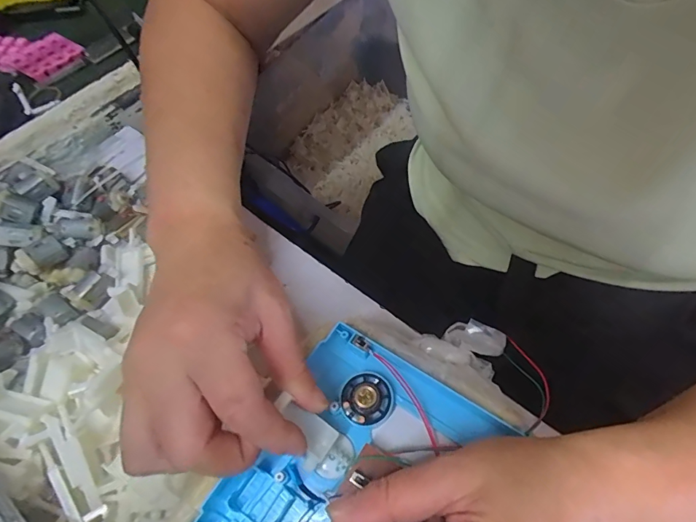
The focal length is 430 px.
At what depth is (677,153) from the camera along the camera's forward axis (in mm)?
183

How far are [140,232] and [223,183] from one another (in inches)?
4.86

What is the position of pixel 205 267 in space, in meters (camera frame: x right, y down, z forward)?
(-0.070, 0.003, 0.217)

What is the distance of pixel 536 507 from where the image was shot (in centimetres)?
16.1

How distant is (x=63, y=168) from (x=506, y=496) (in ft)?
1.372

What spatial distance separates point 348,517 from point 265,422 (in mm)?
53

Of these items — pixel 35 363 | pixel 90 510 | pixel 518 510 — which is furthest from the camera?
pixel 35 363

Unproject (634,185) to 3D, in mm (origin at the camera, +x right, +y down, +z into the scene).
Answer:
(141, -37, 201)

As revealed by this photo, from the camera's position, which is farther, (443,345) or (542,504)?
(443,345)

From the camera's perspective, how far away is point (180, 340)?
0.186m

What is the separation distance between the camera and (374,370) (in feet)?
0.834

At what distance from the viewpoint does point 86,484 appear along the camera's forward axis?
25.2cm

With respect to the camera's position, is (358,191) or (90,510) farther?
(358,191)

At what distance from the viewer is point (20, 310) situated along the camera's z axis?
315mm

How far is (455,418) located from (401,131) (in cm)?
95.6

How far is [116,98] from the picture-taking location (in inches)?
16.59

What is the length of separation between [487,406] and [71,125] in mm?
421

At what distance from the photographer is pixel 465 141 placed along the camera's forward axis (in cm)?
25.3

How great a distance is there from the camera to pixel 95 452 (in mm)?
267

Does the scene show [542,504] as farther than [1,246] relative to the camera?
No

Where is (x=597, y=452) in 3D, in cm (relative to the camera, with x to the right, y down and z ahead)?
(11.0, 8.4, 18.1)

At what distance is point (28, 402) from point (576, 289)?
400mm

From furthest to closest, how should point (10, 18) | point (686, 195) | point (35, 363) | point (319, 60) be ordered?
point (319, 60) > point (10, 18) > point (35, 363) > point (686, 195)
